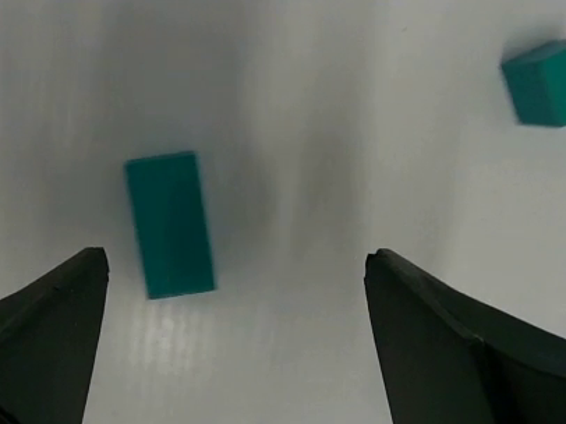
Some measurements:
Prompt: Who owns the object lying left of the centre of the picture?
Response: I can't tell who owns it from the photo.

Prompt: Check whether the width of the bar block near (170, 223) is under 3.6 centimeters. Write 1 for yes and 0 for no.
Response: 1

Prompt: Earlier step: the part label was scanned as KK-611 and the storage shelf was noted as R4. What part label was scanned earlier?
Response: The part label scanned earlier was KK-611.

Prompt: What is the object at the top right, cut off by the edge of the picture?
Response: A teal block

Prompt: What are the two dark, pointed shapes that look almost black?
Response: They look like the fingers of the gripper.

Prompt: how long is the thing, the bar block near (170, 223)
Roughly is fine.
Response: Approx. 5 centimeters

